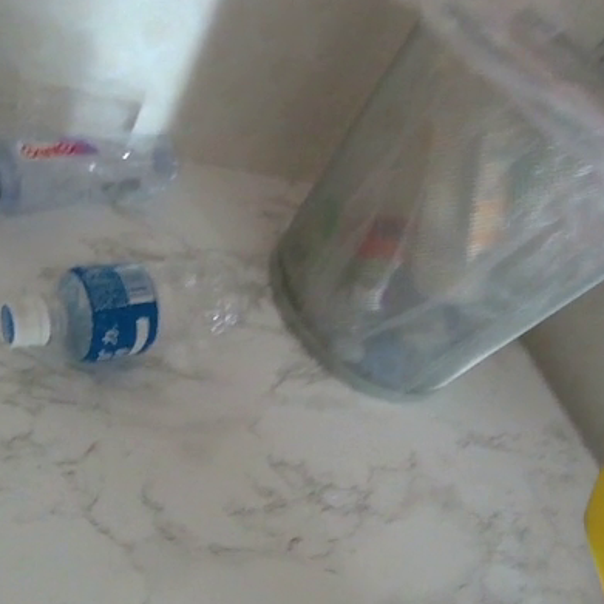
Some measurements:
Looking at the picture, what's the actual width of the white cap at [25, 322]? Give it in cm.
2.7 cm
